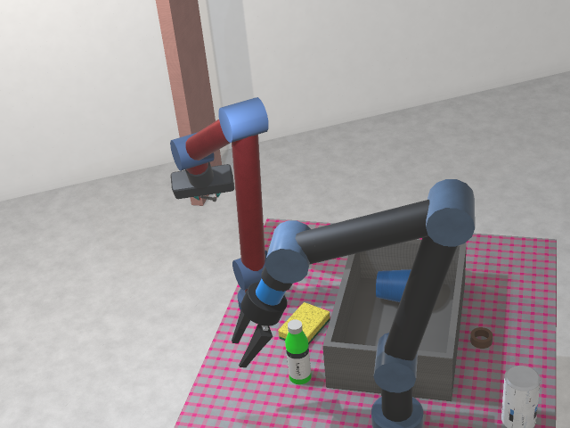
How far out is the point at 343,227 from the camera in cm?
154.7

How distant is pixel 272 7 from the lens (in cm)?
390.0

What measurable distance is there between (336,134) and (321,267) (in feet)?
6.83

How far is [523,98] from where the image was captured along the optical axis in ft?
14.32

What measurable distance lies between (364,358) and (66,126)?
246.1 cm

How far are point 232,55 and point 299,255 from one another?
8.309ft

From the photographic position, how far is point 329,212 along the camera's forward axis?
3.71m

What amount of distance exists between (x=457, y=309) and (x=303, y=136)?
2448 mm

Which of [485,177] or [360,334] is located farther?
[485,177]

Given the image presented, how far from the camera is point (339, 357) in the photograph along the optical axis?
1.83 m

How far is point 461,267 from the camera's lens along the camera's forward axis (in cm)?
199.0

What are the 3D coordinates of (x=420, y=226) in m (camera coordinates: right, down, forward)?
(0.224, 0.020, 1.484)

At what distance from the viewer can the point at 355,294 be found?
211.5cm

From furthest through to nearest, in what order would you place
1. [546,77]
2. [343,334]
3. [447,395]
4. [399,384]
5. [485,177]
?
[546,77]
[485,177]
[343,334]
[447,395]
[399,384]

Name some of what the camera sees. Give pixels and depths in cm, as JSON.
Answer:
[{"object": "can", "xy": [520, 397], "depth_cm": 169.3}, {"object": "bottle", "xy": [297, 353], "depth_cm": 185.6}]

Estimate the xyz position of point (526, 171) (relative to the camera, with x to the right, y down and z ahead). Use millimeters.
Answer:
(1031, -180, 3839)

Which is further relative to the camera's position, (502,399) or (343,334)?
(343,334)

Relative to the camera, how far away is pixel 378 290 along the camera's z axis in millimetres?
2053
